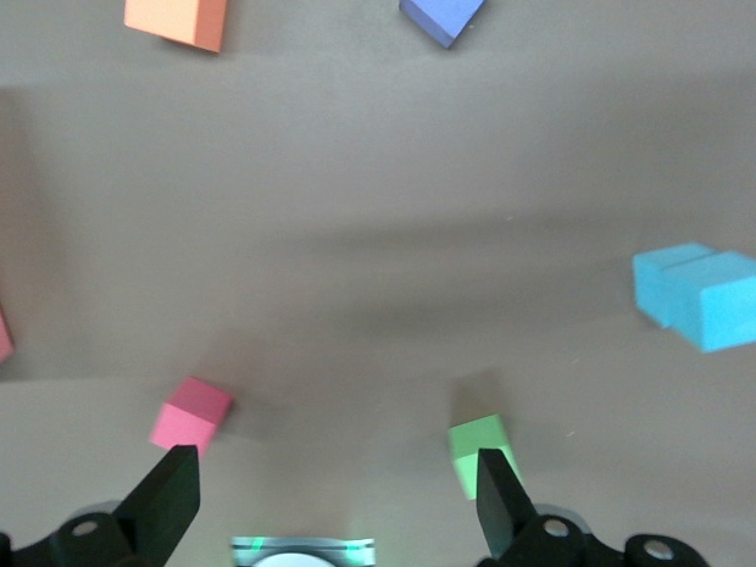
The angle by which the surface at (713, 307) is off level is 2 deg.
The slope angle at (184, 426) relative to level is 2 deg.
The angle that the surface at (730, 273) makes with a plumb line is 3 deg.
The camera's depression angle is 71 deg.
